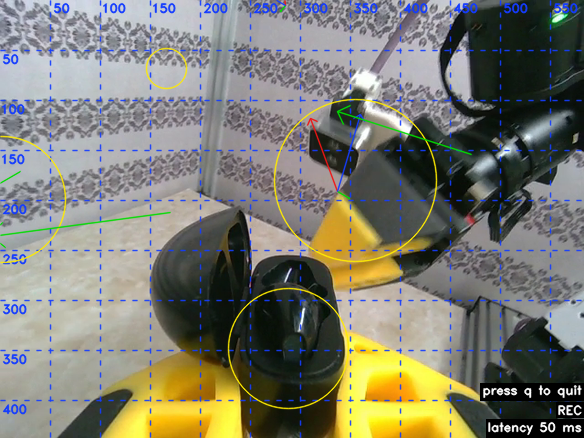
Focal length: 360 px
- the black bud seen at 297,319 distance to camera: 7 centimeters
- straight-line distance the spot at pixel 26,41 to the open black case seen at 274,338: 66 centimeters
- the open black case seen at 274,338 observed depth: 7 centimeters
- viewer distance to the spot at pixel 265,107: 86 centimeters
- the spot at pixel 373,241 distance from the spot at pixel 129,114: 69 centimeters
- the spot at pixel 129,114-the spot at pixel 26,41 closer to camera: the spot at pixel 26,41
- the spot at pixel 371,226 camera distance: 18 centimeters
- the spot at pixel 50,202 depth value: 64 centimeters
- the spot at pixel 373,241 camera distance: 18 centimeters
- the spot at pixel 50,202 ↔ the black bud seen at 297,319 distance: 72 centimeters
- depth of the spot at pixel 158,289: 7 centimeters
